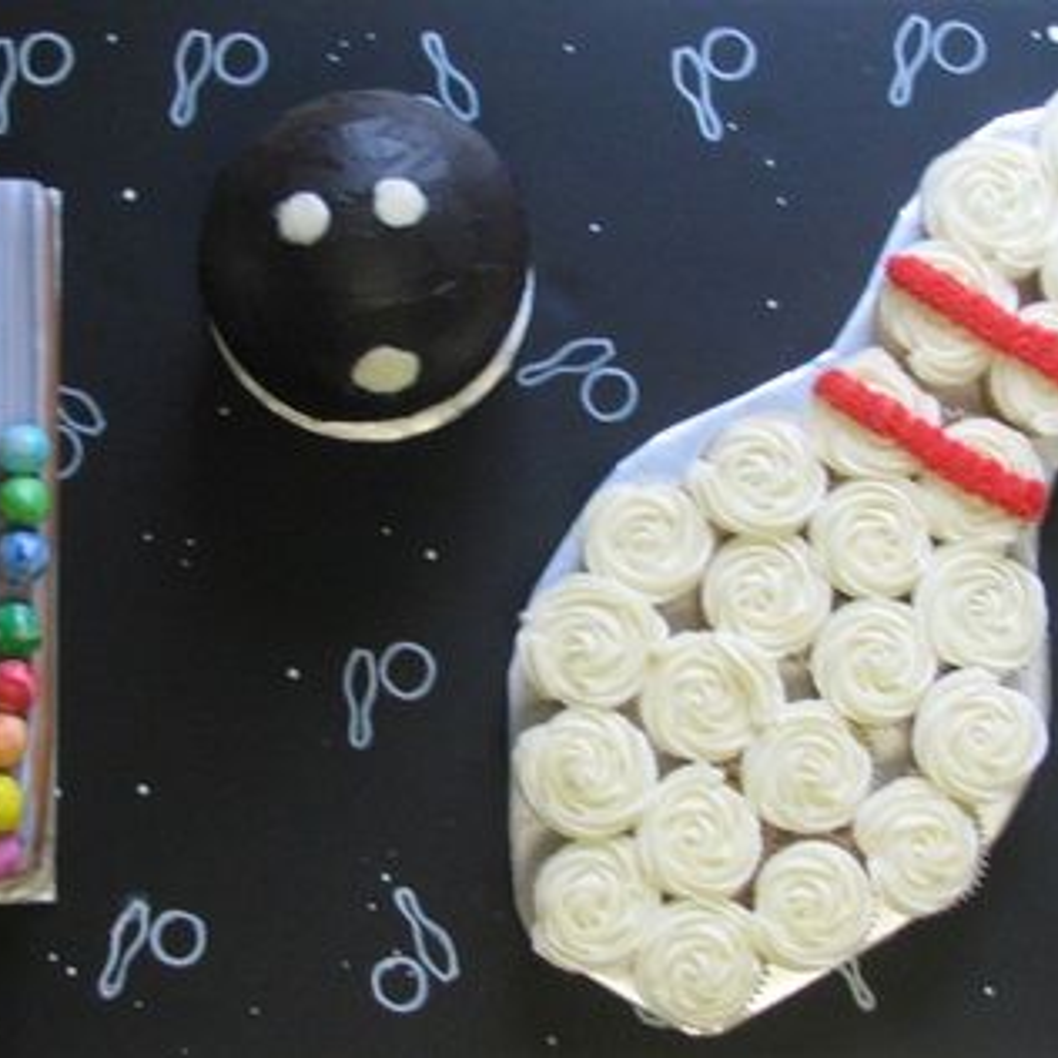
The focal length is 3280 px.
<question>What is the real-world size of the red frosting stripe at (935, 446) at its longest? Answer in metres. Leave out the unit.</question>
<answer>0.12</answer>
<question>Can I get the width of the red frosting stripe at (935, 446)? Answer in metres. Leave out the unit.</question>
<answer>0.02</answer>
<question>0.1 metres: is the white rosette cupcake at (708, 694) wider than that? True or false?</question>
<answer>False</answer>
